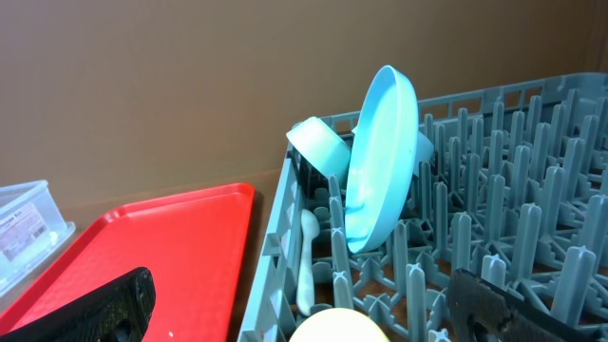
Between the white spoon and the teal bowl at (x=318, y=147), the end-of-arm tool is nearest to the white spoon.
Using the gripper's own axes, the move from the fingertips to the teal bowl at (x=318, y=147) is 2 centimeters right, 7 centimeters down and 30 centimeters forward.
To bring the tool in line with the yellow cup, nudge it right.
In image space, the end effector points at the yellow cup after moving down.
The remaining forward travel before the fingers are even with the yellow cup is 6 centimeters.
